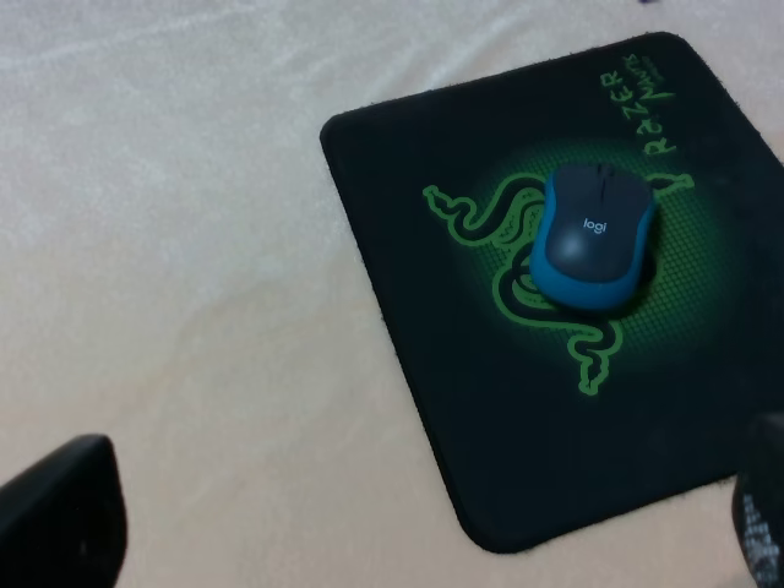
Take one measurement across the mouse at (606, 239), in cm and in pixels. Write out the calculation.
True span ≈ 5.3 cm
Edges: (539, 225), (645, 248)
Apparent span = √((645 − 539)² + (248 − 225)²) = 108 px
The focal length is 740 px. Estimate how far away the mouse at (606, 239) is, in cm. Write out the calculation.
Depth = focal length × true span / apparent span = 740 × 5.3 / 108 = 36.3 cm
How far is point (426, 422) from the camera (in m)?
0.360
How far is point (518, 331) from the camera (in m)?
0.382
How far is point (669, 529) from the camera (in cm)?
11.8
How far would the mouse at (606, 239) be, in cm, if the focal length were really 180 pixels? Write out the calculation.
Depth = focal length × true span / apparent span = 180 × 5.3 / 108 = 8.8 cm
